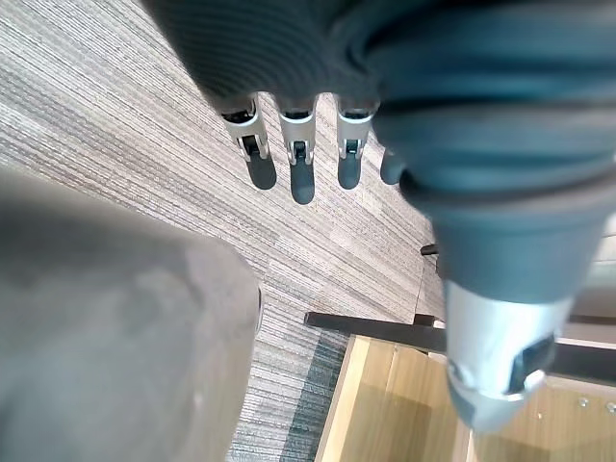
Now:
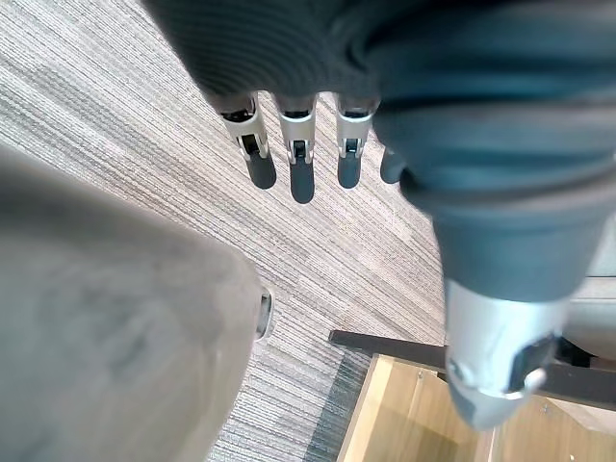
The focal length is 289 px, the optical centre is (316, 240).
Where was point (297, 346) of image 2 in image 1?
[272, 332]
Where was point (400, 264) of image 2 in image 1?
[372, 238]
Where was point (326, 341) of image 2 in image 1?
[302, 323]
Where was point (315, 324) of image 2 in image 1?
[289, 308]
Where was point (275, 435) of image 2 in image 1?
[255, 423]
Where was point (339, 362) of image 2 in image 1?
[316, 343]
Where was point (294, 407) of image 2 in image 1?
[272, 393]
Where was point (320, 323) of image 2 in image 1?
[294, 307]
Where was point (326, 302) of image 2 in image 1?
[299, 284]
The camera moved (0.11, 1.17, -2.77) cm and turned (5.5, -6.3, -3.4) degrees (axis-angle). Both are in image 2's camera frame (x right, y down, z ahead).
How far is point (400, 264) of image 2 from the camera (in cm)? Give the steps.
Same point in image 1: (372, 238)
Lens distortion: small
Corrected for the turn = (372, 238) rotated by (-5.5, 6.3, 3.4) degrees = (405, 271)
Parallax in y = 271 − 264 = 7 px, too small to triangulate
Estimated depth ≈ 60.3 cm
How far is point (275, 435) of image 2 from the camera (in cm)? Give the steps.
Same point in image 1: (255, 423)
Lens distortion: small
Corrected for the turn = (255, 423) rotated by (-5.5, 6.3, 3.4) degrees = (273, 457)
Parallax in y = 457 − 435 = 22 px
Pixels from centre = 457 − 240 = 217 px
Depth = (focal length × move down − pixels from centre × move ahead) ÷ parallax = (289 × 1.17 − 217 × (-2.77)) ÷ 22 = (338.13 − (-601.09)) ÷ 22 = 939.22 ÷ 22 = 42.7 cm
